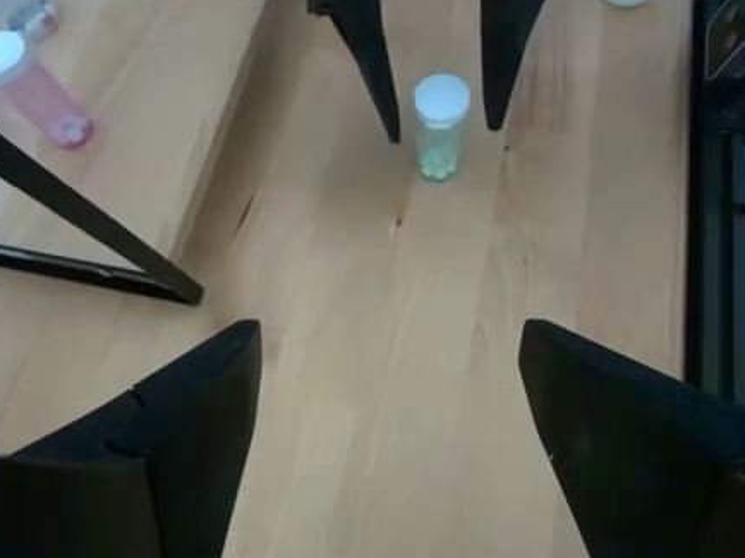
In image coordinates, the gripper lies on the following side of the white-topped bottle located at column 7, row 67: right.
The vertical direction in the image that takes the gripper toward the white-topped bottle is up.
